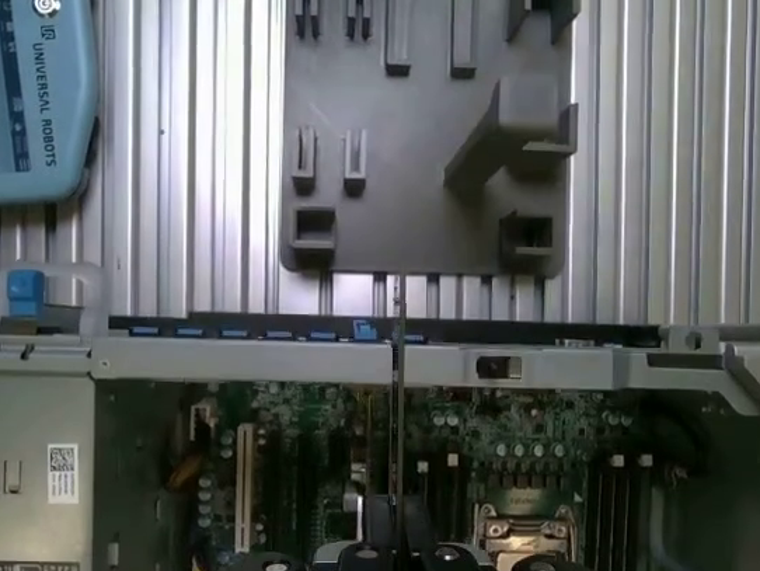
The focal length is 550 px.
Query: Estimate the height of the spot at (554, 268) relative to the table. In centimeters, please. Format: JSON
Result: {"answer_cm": 0.0}
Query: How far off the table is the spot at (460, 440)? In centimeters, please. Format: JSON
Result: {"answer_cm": 1.7}
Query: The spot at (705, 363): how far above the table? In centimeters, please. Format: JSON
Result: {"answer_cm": 15.3}
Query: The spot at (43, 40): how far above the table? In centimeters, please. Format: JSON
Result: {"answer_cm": 3.7}
